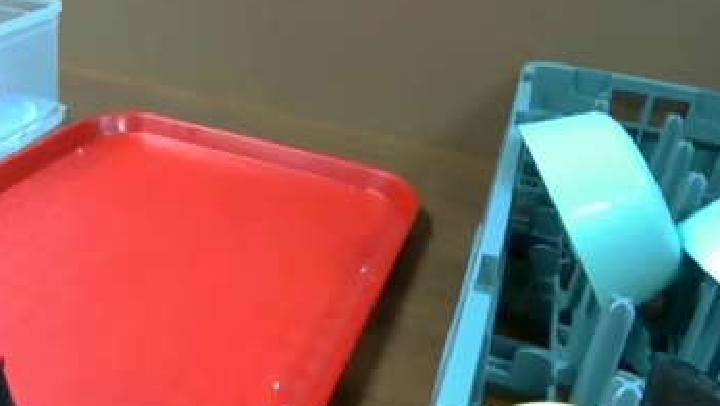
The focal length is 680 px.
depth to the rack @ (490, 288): 28.6cm
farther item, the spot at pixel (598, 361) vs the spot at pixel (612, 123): the spot at pixel (612, 123)
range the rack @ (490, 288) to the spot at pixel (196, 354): 16.8cm
